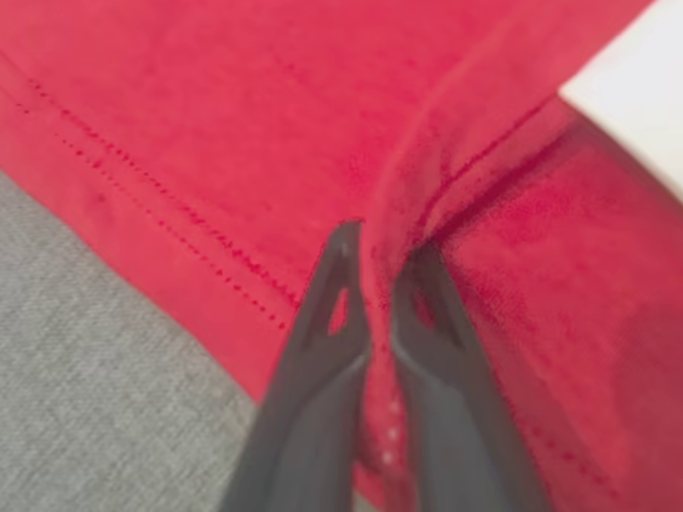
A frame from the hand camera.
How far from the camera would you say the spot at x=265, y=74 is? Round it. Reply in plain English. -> Roughly 13 centimetres.
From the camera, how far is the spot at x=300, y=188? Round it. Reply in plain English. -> Roughly 12 centimetres.
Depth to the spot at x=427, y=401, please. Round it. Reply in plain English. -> Depth: 8 centimetres.
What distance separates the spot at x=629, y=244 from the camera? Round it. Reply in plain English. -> Depth: 10 centimetres.
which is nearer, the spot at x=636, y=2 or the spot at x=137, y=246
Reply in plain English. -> Going with the spot at x=636, y=2.
